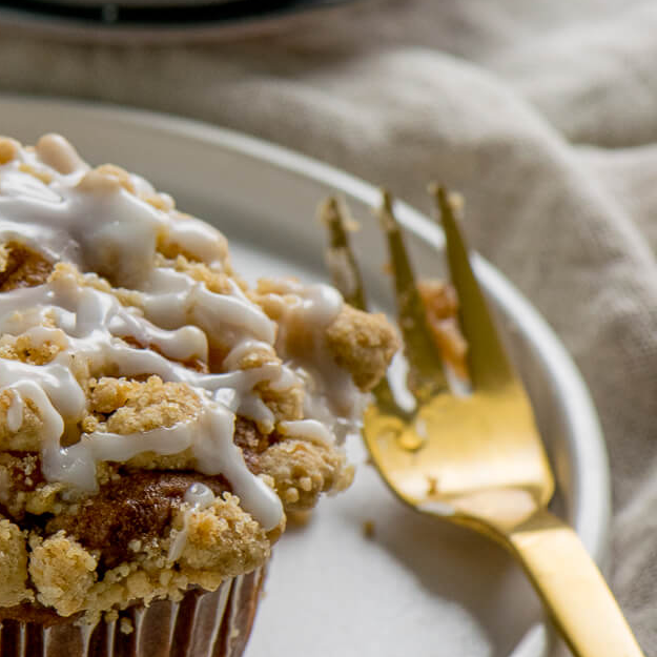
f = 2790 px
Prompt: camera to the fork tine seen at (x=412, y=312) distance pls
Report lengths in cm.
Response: 32.5 centimetres.

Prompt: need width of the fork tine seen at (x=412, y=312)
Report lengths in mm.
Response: 3 millimetres.

